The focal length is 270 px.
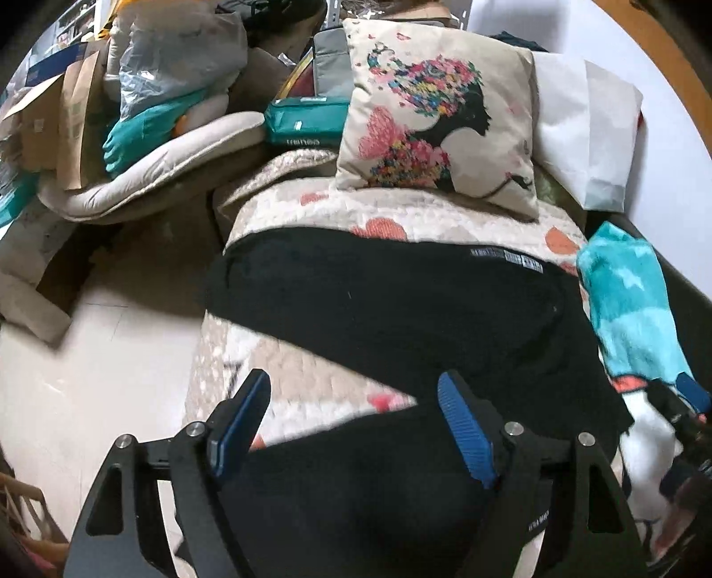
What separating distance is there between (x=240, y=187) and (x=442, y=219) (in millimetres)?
347

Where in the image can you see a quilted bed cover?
(311,374)

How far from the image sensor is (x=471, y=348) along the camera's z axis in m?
0.26

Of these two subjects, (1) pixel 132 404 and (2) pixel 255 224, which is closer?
(2) pixel 255 224

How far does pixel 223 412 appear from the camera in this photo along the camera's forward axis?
0.08m

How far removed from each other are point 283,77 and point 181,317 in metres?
0.73

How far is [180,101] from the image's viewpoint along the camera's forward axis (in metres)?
0.37

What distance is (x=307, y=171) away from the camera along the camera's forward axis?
17.93 inches

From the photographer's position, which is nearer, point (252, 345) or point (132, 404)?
point (252, 345)

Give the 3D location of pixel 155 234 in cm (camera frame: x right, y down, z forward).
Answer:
(-77.8, -25.0, 84.3)

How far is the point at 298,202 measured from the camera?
0.40 metres

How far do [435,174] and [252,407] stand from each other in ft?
1.36

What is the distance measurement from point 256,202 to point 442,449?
1.398 feet

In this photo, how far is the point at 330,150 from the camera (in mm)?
449

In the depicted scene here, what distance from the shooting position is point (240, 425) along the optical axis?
7.8 cm

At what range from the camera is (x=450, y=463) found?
0.18 m

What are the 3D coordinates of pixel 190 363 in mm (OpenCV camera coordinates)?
(-416, 162, 589)

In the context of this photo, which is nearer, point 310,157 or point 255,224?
point 255,224
